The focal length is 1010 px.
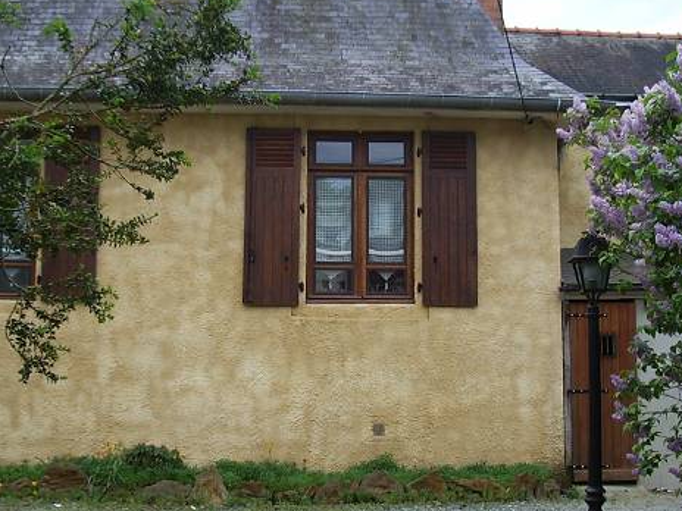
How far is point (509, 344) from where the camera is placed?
11.2 m

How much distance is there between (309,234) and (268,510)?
126 inches

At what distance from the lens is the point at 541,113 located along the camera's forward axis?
11.2 m

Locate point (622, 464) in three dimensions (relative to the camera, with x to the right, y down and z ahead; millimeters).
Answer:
(3165, 2357, 11373)

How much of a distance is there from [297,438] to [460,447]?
179cm

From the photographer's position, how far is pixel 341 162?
452 inches

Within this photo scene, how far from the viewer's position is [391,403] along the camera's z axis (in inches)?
434

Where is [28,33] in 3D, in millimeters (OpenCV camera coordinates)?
(-3635, -2591, 11639)

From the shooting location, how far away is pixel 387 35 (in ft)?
39.4

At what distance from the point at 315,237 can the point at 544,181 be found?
268 centimetres

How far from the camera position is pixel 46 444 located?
10.8 metres

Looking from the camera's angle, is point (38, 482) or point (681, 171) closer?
point (681, 171)

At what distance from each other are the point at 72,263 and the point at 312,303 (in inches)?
106

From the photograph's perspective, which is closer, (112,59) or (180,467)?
(112,59)

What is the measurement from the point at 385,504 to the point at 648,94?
5.52 m

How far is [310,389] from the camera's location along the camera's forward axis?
11.0m

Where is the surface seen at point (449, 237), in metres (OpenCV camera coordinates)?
(1.20, -0.20, 11.25)

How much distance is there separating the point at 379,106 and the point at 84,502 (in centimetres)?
514

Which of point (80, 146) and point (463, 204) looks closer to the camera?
point (80, 146)

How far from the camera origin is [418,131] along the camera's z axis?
11.5m

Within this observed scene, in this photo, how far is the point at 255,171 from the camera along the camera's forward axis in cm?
1116
